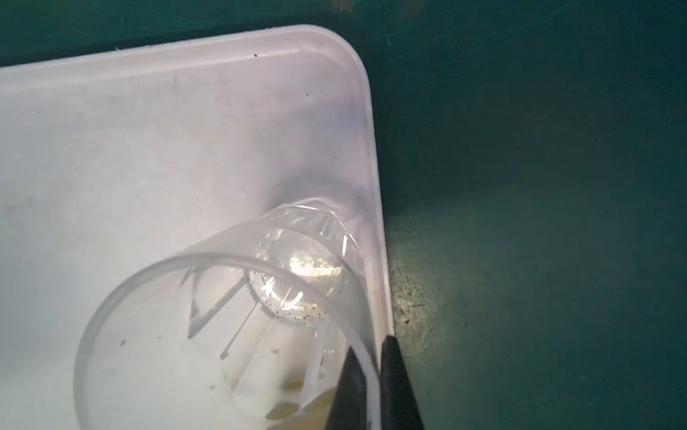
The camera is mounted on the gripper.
farther from camera: point (104, 255) or point (616, 176)?

Point (104, 255).

Along the viewing direction, how far away is point (552, 285) (cm)?

17.5 centimetres.

Determine whether point (472, 265) is located at a distance greater than 8.2 centimetres from the camera.

Yep.

What is the distance between the camera and point (681, 95) (cm)?

15.0 centimetres.

Estimate the camera's range to point (214, 190). Use cm.

18.8 centimetres.

Distance from point (336, 56) to point (552, 285) (cm)?

17.4 centimetres.

how far between point (214, 190) and point (681, 95)
Use cm.

26.8 centimetres.

